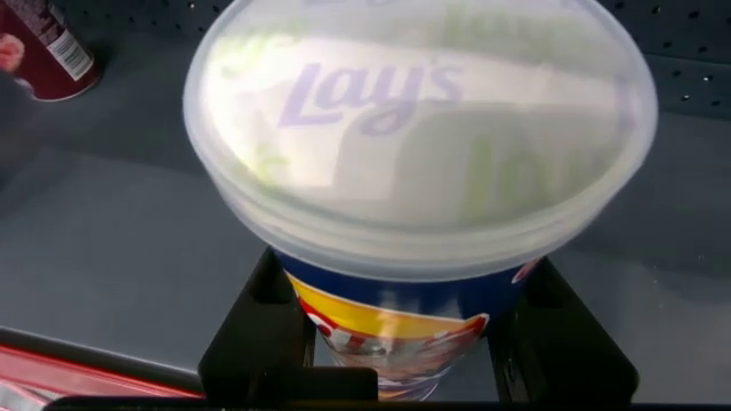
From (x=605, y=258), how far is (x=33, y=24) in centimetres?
44.6

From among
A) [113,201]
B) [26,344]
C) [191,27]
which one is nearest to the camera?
[26,344]

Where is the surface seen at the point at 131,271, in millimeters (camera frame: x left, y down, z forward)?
(156, 44, 251)

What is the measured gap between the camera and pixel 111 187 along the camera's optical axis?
28.4cm

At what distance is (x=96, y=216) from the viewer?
271mm

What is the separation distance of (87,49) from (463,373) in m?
0.396

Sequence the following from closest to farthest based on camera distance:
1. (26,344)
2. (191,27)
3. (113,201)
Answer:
1. (26,344)
2. (113,201)
3. (191,27)

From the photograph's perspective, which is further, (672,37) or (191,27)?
(191,27)

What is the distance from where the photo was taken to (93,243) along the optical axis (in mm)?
260

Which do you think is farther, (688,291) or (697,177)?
(697,177)

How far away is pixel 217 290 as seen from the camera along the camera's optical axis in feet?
0.809

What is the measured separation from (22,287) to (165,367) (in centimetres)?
11.4

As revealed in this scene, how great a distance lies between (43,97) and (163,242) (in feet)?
0.600

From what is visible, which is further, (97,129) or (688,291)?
(97,129)

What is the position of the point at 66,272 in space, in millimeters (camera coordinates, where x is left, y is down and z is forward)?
(198, 44, 249)

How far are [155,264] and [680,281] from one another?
0.362m

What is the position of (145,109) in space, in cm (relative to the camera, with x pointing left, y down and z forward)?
(19.0, -8.4, 32.5)

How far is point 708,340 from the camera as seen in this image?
0.244m

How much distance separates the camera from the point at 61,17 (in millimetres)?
293

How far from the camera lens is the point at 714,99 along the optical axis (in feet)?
1.032

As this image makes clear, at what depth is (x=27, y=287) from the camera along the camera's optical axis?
0.799 feet

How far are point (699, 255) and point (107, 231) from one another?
1.395 ft

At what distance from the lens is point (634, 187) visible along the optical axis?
29.8cm
